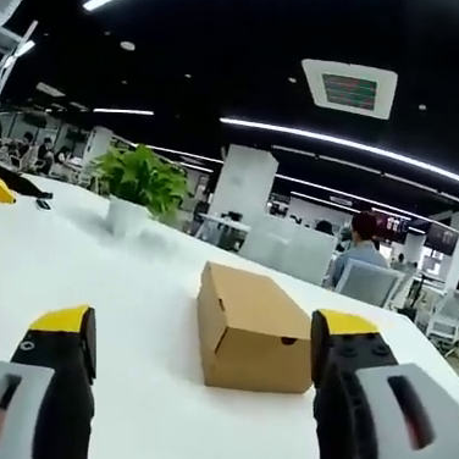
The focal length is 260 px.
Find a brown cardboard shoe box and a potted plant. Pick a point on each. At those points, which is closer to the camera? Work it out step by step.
Brown cardboard shoe box: pixel (254, 331), depth ≈ 25.6 cm
Potted plant: pixel (143, 186), depth ≈ 85.3 cm
Compare the depths: 25.6 < 85.3
Closer: brown cardboard shoe box
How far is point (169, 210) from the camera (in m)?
0.928
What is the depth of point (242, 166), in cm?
524.7
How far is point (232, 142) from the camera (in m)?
5.368
